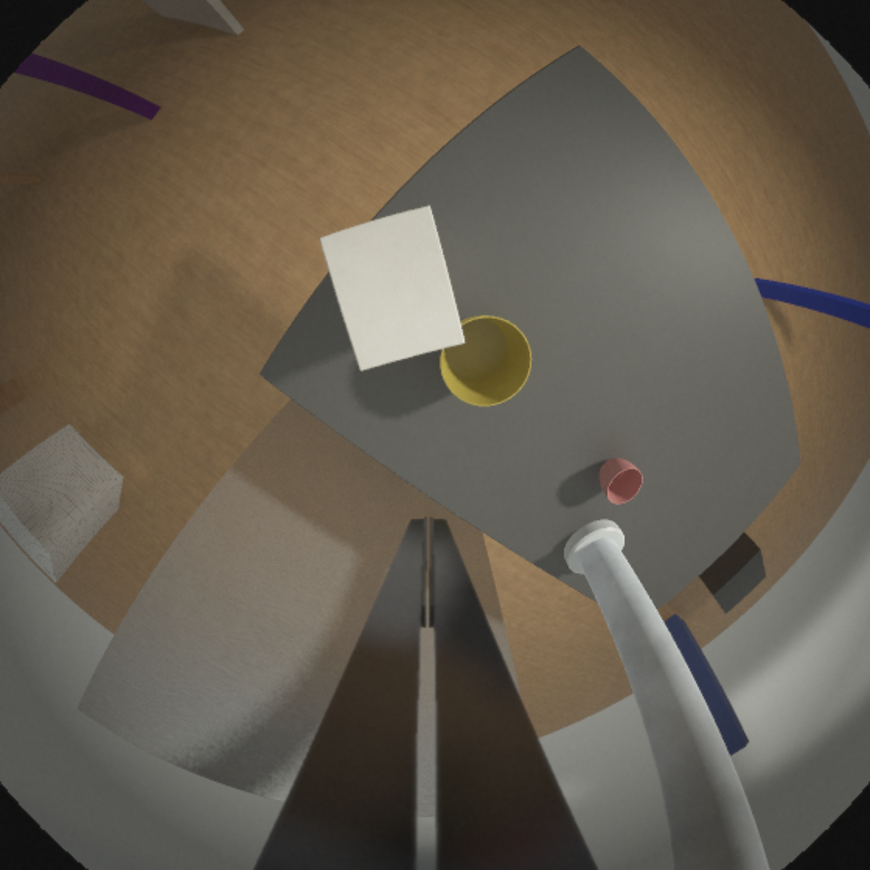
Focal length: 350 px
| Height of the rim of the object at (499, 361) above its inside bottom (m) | 0.052 |
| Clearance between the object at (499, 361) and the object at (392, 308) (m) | 0.005 |
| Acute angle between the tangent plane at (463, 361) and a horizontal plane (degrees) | 0 |
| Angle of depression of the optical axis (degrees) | 64 |
